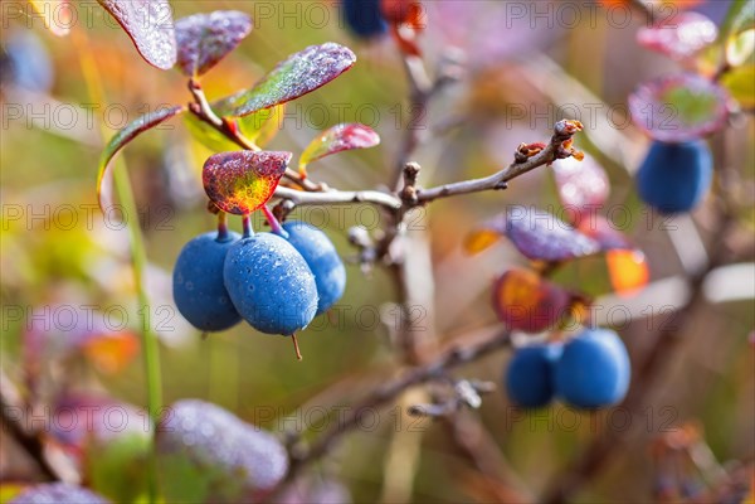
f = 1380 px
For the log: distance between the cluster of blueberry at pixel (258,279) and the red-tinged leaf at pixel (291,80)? 2 centimetres
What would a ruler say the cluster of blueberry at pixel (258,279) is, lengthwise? 2 centimetres
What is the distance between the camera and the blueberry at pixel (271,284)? 14 centimetres
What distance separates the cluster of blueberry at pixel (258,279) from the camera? 14 centimetres
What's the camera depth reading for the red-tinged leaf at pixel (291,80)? 15 centimetres
